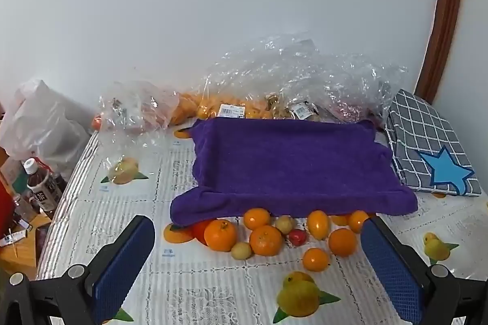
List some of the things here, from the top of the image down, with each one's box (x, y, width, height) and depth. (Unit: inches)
1. clear plastic bag: [193, 34, 213, 91]; 22.7 in
2. clear plastic bag: [98, 81, 82, 103]; 17.4 in
3. gray checkered cloth: [386, 90, 95, 106]; 20.9 in
4. purple towel: [170, 117, 247, 109]; 17.4 in
5. orange tangerine: [243, 208, 28, 22]; 12.7 in
6. orange tangerine: [348, 210, 27, 24]; 13.1 in
7. orange tangerine: [306, 210, 24, 30]; 12.7 in
8. red fruit: [190, 219, 25, 27]; 12.7 in
9. orange tangerine: [204, 219, 33, 33]; 11.4 in
10. orange tangerine: [249, 225, 35, 31]; 11.5 in
11. orange tangerine: [328, 228, 29, 29]; 11.7 in
12. red fruit: [287, 229, 21, 18]; 12.2 in
13. orange tangerine: [302, 248, 27, 24]; 11.0 in

